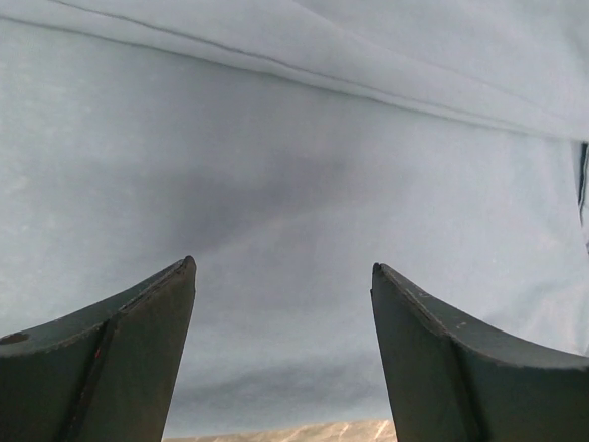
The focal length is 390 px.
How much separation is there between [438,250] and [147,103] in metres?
0.199

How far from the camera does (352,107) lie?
205 millimetres

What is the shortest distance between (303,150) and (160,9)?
8.9 centimetres

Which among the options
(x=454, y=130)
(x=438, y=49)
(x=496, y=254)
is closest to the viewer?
(x=438, y=49)

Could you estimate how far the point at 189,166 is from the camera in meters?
0.188

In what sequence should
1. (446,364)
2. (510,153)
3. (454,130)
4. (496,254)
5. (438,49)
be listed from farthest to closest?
(496,254), (510,153), (454,130), (438,49), (446,364)

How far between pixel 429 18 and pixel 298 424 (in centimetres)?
27.1

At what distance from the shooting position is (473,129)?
0.238m

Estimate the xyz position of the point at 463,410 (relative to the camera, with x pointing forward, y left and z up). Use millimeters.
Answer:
(67, -29, -33)

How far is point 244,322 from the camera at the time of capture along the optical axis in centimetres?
23.2

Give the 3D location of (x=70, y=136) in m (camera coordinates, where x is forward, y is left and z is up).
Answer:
(0.167, 0.095, 0.036)

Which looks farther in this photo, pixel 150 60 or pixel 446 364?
pixel 150 60

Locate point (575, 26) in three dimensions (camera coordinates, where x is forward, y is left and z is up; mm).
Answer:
(236, -171, 118)

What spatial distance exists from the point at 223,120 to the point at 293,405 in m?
0.198

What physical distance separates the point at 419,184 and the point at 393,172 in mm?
22

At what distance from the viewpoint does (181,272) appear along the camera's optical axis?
13.3 centimetres

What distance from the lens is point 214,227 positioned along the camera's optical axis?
0.669 ft

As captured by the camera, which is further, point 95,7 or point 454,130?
point 454,130

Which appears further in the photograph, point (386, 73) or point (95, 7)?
point (386, 73)

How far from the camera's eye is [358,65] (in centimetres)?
19.8

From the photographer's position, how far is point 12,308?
0.184 meters

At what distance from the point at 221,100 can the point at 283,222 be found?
0.072 meters

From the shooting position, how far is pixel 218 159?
19.1 centimetres
